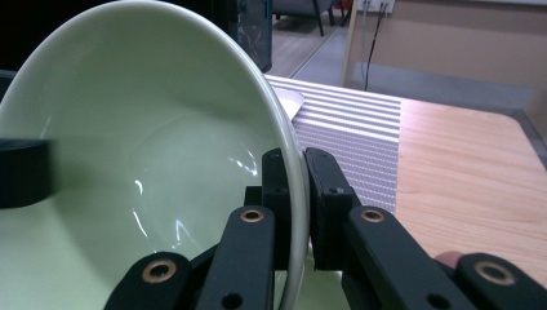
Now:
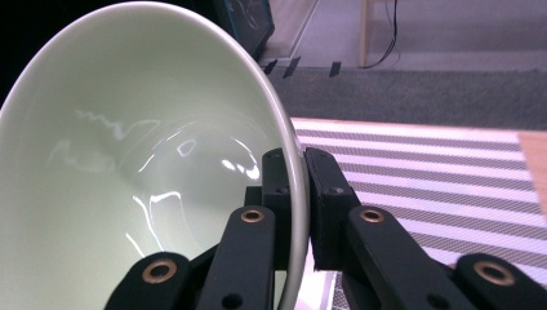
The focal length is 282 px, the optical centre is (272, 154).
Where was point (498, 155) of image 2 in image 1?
[390, 102]
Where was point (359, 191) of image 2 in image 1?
[312, 105]
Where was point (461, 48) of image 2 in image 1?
hidden
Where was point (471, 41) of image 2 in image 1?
hidden
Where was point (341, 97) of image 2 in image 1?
hidden
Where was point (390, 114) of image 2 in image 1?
hidden
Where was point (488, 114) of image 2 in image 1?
hidden
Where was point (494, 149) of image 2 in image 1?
[389, 99]
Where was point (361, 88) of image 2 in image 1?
hidden
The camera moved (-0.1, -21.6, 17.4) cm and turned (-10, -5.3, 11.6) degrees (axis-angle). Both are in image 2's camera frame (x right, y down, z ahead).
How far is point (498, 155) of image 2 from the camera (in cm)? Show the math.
Same point in image 1: (390, 102)
Lens distortion: small
Corrected for the turn = (390, 102) rotated by (10, 5.3, -11.6) degrees = (410, 17)
Shift in y = 17 − 155 = -138 px
Pixels from centre = 17 − 154 = -137 px
Depth = (focal length × move down − pixels from centre × move ahead) ÷ shift = (282 × (-21.6) − (-137) × 17.4) ÷ (-138) = (-6091.2 − (-2383.8)) ÷ (-138) = -3707.4 ÷ (-138) = 26.9 cm
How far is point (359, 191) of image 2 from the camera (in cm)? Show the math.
Same point in image 1: (312, 105)
Lens distortion: small
Corrected for the turn = (312, 105) rotated by (10, 5.3, -11.6) degrees = (325, 41)
Shift in y = 41 − 191 = -150 px
Pixels from centre = 41 − 154 = -113 px
Depth = (focal length × move down − pixels from centre × move ahead) ÷ shift = (282 × (-21.6) − (-113) × 17.4) ÷ (-150) = (-6091.2 − (-1966.2)) ÷ (-150) = -4125 ÷ (-150) = 27.5 cm
